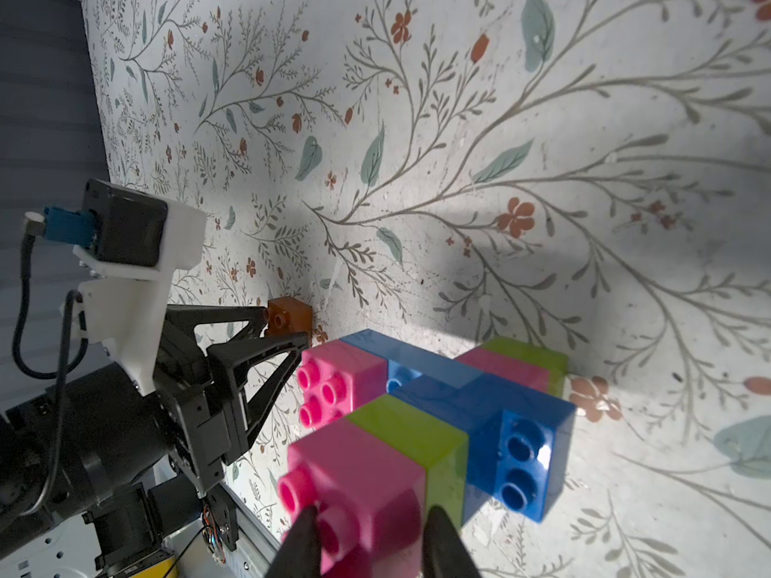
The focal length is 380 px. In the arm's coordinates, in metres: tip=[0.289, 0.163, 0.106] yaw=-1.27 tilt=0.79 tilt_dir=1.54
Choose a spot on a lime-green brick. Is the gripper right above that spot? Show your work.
Lime-green brick: pixel (430, 442)
Going straight down, the gripper lands at: (380, 526)
Gap right in the picture ≈ 0.002 m
Gap up in the picture ≈ 0.016 m
Picture right, in the arm's axes = (cos(yaw), sin(yaw)) = (cos(-1.27), sin(-1.27)) = (0.296, -0.955)
Picture up, in the arm's axes = (-sin(yaw), cos(yaw)) = (0.955, 0.296)
Move = gap right · picture right + gap up · picture up = 0.002 · (0.296, -0.955) + 0.016 · (0.955, 0.296) = (0.016, 0.003) m
New position = tip + move = (0.289, 0.163) + (0.016, 0.003) = (0.305, 0.166) m
Length of the move = √(0.016² + 0.003²) = 0.016 m
Lined up (within 0.02 m)? 0.016 < 0.02, so yes
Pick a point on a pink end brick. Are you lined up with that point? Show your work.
Pink end brick: pixel (343, 374)
Going straight down, the gripper lands at: (380, 526)
Gap right in the picture ≈ -0.047 m
Gap up in the picture ≈ 0.017 m
Picture right, in the arm's axes = (cos(yaw), sin(yaw)) = (cos(-1.27), sin(-1.27)) = (0.296, -0.955)
Picture up, in the arm's axes = (-sin(yaw), cos(yaw)) = (0.955, 0.296)
Move = gap right · picture right + gap up · picture up = -0.047 · (0.296, -0.955) + 0.017 · (0.955, 0.296) = (0.002, 0.050) m
New position = tip + move = (0.289, 0.163) + (0.002, 0.050) = (0.291, 0.213) m
Length of the move = √(0.002² + 0.050²) = 0.050 m
Lined up (within 0.02 m)? 0.050 ≥ 0.02, so no
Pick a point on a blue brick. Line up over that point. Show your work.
Blue brick: pixel (411, 362)
Going straight down, the gripper lands at: (380, 526)
Gap right in the picture ≈ -0.033 m (measured in the arm's xy plane; from this camera angle, the point appears right of the landing spot)
Gap up in the picture ≈ 0.019 m
Picture right, in the arm's axes = (cos(yaw), sin(yaw)) = (cos(-1.27), sin(-1.27)) = (0.296, -0.955)
Picture up, in the arm's axes = (-sin(yaw), cos(yaw)) = (0.955, 0.296)
Move = gap right · picture right + gap up · picture up = -0.033 · (0.296, -0.955) + 0.019 · (0.955, 0.296) = (0.008, 0.037) m
New position = tip + move = (0.289, 0.163) + (0.008, 0.037) = (0.297, 0.200) m
Length of the move = √(0.008² + 0.037²) = 0.038 m
Lined up before moving (within 0.02 m)? 0.038 ≥ 0.02, so no
